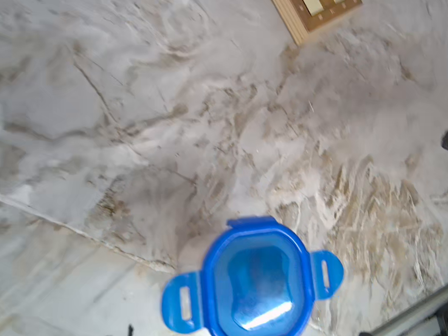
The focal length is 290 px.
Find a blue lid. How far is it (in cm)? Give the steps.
Position in the image: (261, 280)
Opposite edges: (212, 335), (295, 234)
Size in the image = √((295 − 212)² + (335 − 234)²) = 131 px
Physical size ≈ 8.4 cm
Depth = focal length × physical size ÷ size in the image = 290 × 8.4 ÷ 131 = 18.6 cm
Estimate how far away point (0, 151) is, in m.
0.27
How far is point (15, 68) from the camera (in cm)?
28.6
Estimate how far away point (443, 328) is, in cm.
43.6
